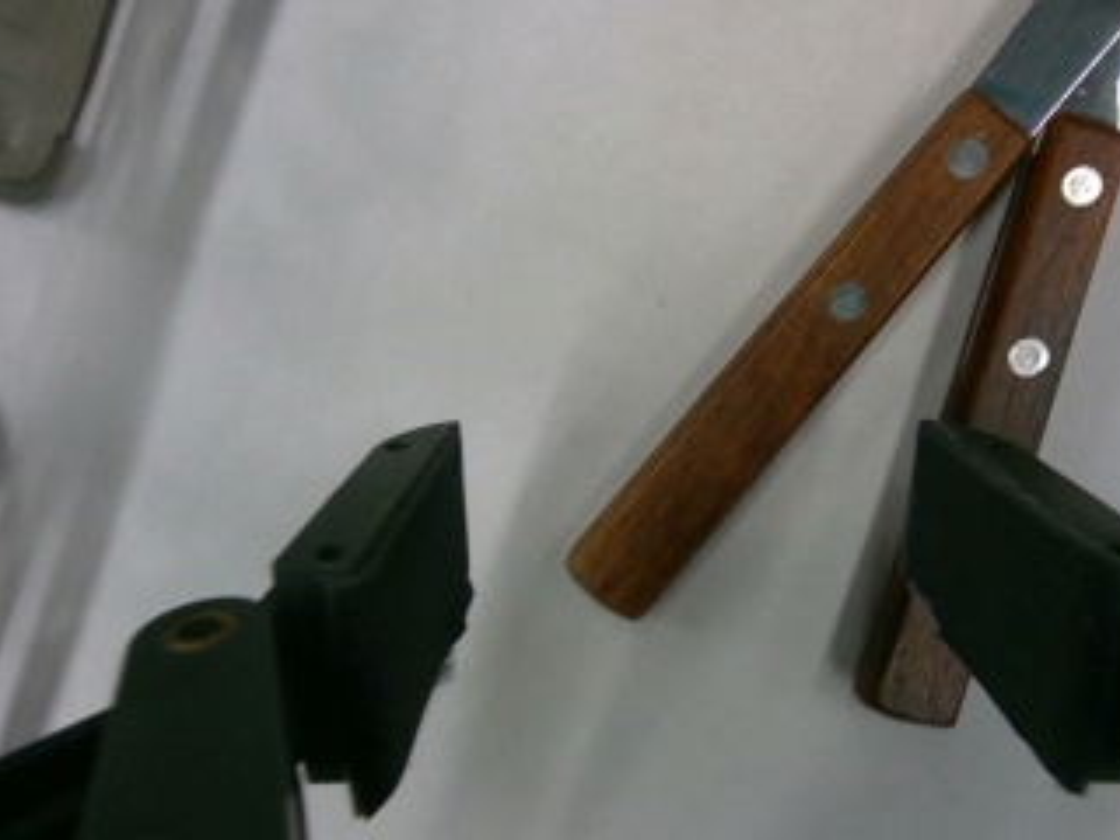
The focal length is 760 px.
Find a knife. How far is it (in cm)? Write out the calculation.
Position in the image: (638, 544)
Edges: (820, 255), (889, 314)
Size in the image = √((889 - 820)² + (314 - 255)²) = 91 px
Physical size ≈ 1.4 cm
Depth = focal length × physical size / size in the image = 760 × 1.4 / 91 = 11.7 cm
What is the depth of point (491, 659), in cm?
13.4
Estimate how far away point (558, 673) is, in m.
0.13
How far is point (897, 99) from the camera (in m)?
0.12
